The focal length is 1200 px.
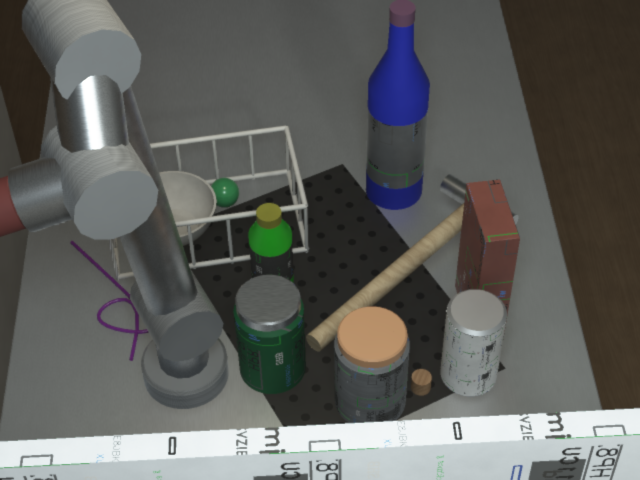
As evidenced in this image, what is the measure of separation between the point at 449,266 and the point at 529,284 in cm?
10.2

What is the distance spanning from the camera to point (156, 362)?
4.537ft

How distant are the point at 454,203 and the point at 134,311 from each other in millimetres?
446

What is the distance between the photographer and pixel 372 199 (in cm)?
159.4

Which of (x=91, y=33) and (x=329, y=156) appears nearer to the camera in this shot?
(x=91, y=33)

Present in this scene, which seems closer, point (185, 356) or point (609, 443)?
point (609, 443)

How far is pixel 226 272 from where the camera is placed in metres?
1.518

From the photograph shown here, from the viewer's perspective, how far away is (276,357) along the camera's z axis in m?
1.334

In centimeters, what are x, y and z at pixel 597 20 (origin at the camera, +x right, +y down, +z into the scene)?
(76.2, -60.3, 329.4)

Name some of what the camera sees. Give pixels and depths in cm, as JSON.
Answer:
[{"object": "can", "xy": [472, 342], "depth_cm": 130.7}]

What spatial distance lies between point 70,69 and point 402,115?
573 mm

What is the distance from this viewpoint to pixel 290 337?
132.0 cm

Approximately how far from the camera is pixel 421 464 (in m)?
0.812

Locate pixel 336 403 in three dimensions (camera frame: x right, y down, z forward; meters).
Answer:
(0.019, 0.186, 1.364)

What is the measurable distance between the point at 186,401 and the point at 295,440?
0.586 m

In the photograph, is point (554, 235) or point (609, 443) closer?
point (609, 443)

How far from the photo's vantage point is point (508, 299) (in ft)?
4.536

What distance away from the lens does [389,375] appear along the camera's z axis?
1282 millimetres
